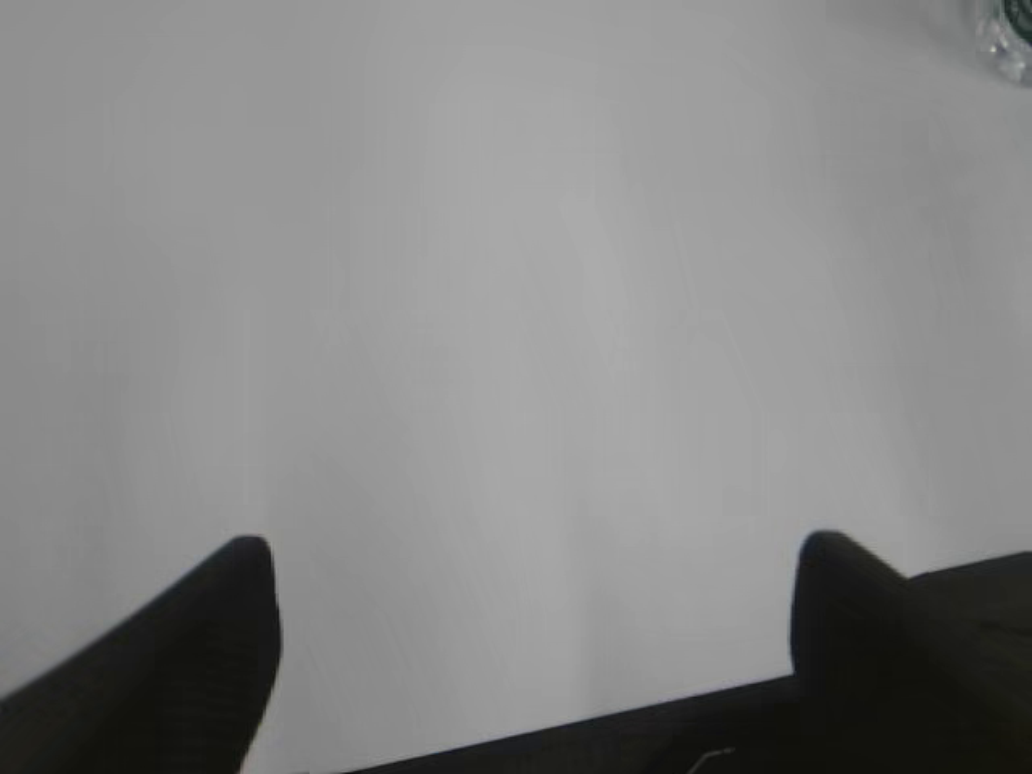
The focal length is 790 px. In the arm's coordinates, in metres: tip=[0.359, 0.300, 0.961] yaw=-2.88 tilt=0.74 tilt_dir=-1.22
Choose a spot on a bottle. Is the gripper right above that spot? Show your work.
Bottle: pixel (1008, 36)
Going straight down, the gripper lands at: (562, 637)
Error right in the picture ~ 0.209 m
Error up in the picture ~ 0.265 m
Picture right, in the arm's axes = (cos(yaw), sin(yaw)) = (cos(-2.88), sin(-2.88)) = (-0.966, -0.259)
Picture up, in the arm's axes = (-sin(yaw), cos(yaw)) = (0.259, -0.966)
Move = error right * picture right + error up * picture up = 0.209 * (-0.966, -0.259) + 0.265 * (0.259, -0.966) = (-0.133, -0.310) m
Target = tip + move = (0.359, 0.300) + (-0.133, -0.310) = (0.226, -0.010) m
Distance to move = sqrt((-0.133)**2 + (-0.310)**2) = 0.337 m
Lined up (within 0.02 m)? 0.337 >= 0.02, so no
